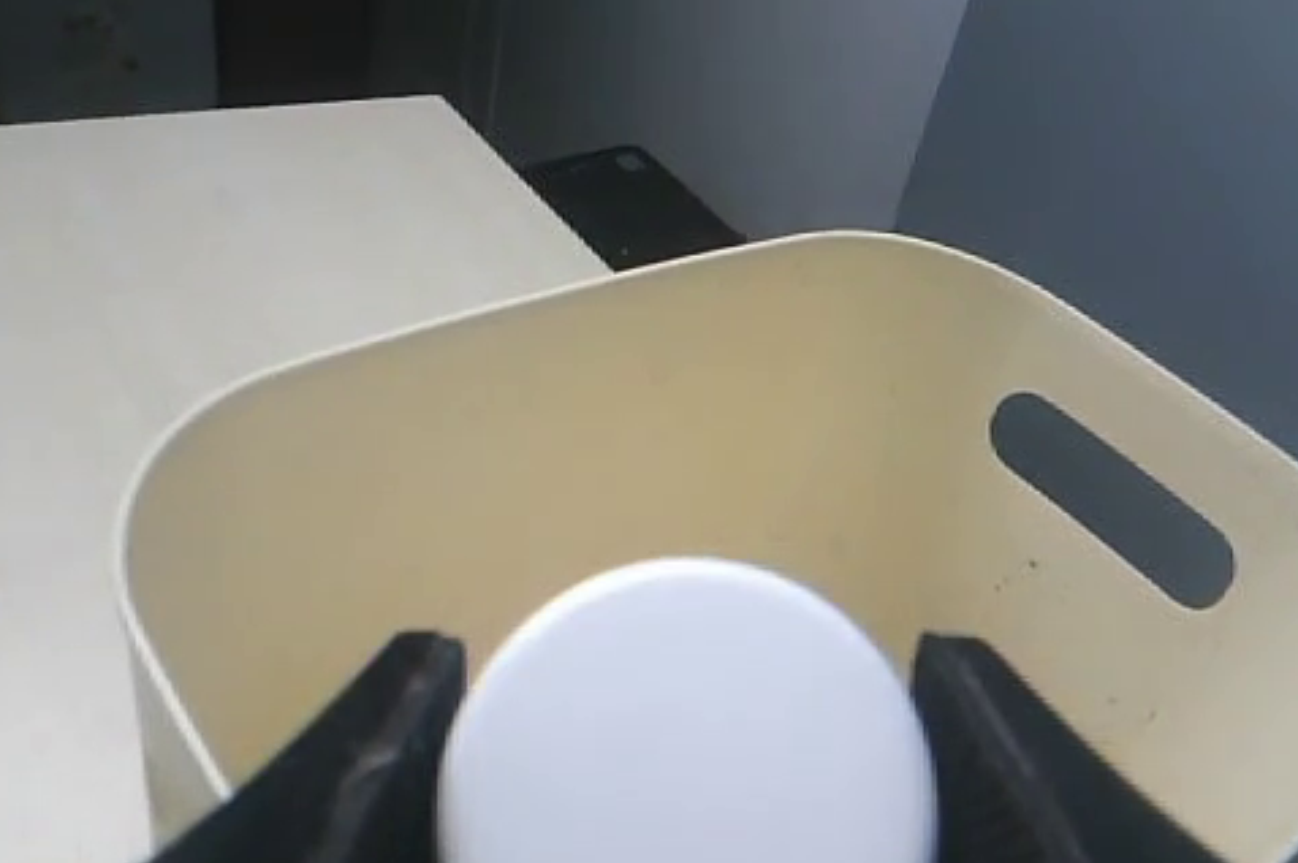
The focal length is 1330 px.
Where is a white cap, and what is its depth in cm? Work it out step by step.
Location: (682, 810)
Endpoints: (438, 819), (935, 819)
Size in pixels = 935 - 438 = 497 px
Real size ≈ 3.3 cm
Depth = focal length · real size / size in pixels = 1330 · 3.3 / 497 = 8.8 cm
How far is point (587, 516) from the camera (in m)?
0.334
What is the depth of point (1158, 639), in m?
0.340
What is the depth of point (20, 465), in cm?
41.5
